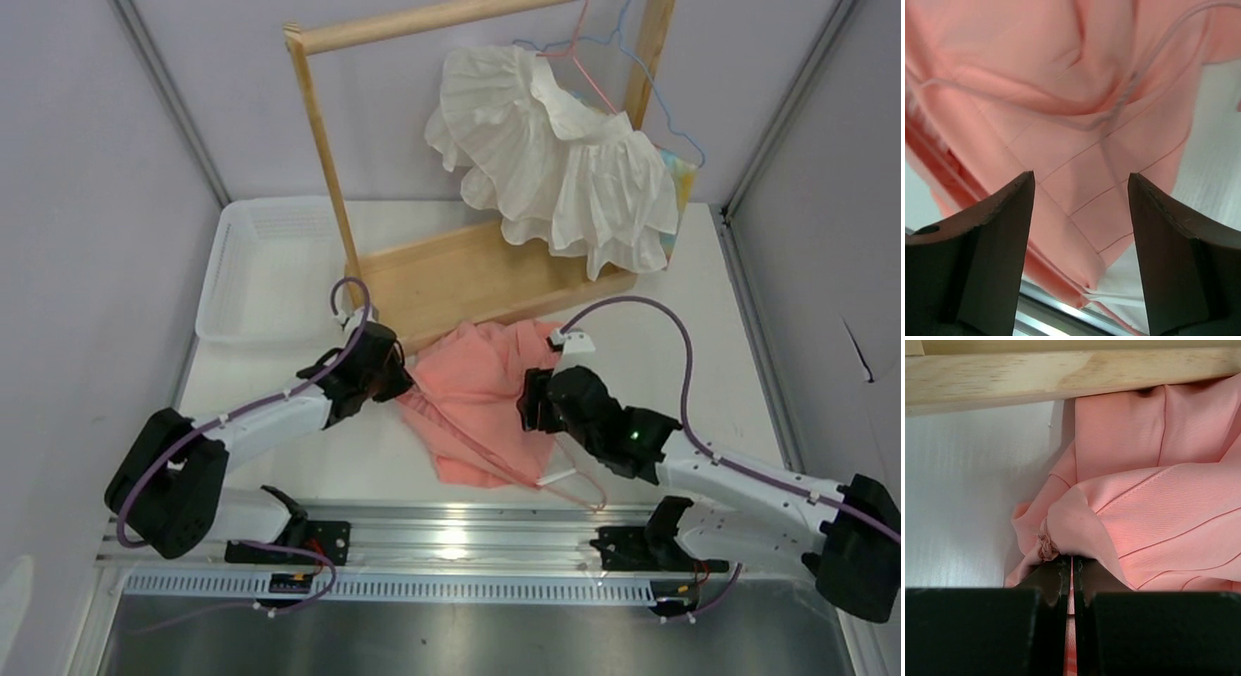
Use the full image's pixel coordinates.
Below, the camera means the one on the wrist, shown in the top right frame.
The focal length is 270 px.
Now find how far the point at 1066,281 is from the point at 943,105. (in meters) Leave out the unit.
0.181
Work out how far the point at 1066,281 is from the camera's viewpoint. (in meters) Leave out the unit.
0.235
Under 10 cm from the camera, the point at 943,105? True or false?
false
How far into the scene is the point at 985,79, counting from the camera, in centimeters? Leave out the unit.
22.4
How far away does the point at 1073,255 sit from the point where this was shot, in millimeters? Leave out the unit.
225
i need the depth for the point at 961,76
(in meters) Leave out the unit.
0.231
